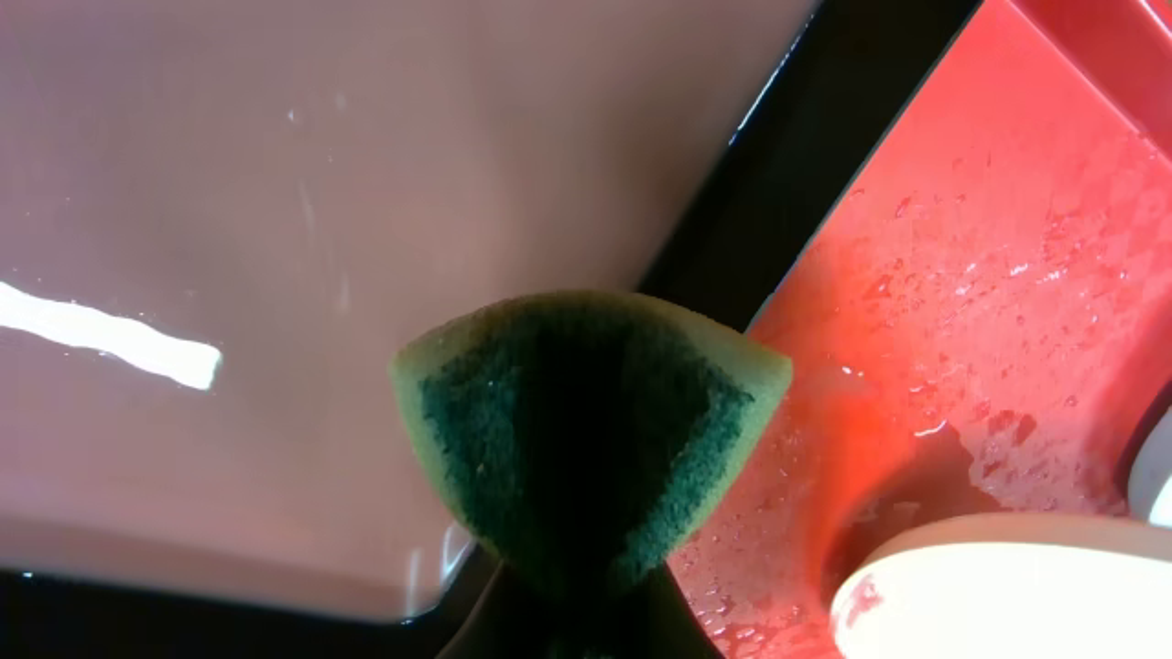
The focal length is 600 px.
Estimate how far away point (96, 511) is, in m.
0.154
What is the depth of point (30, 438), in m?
0.142
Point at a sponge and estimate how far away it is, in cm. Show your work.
Position in the image: (588, 401)
Edges: (474, 313), (708, 515)
Span in the image = sqrt((708 - 474)^2 + (515 - 313)^2) = 309 px
Actual span ≈ 4.0 cm
Distance = focal length * actual span / span in the image = 600 * 4.0 / 309 = 7.8 cm
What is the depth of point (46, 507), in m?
0.151
